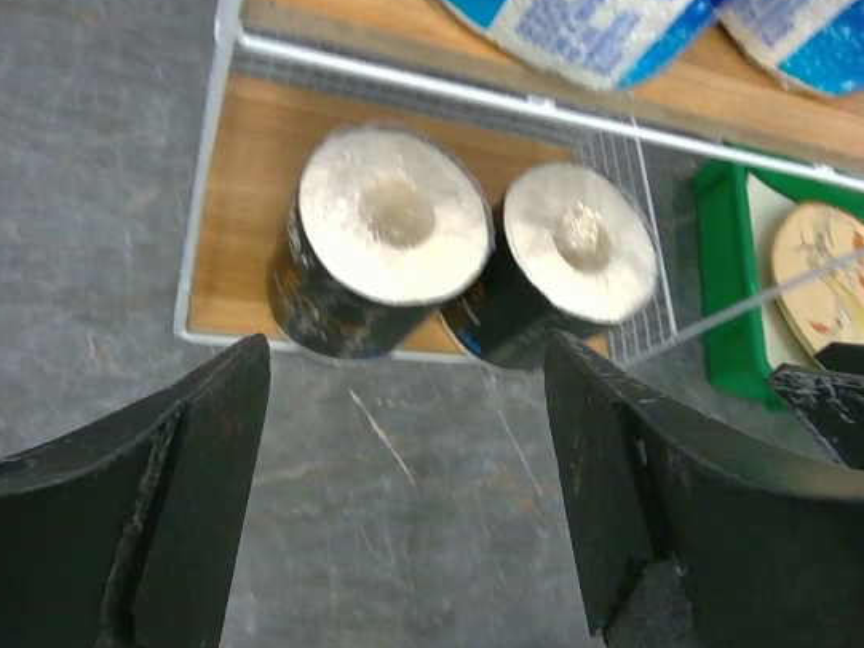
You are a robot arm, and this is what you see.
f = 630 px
side offset from the gripper to the green tray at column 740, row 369: Right 24.8 cm
TCP to the blue-wrapped paper towel roll at column 824, row 21 along tool axis: 11.6 cm
the blue-wrapped paper towel roll at column 824, row 21 left-right relation to gripper: Right
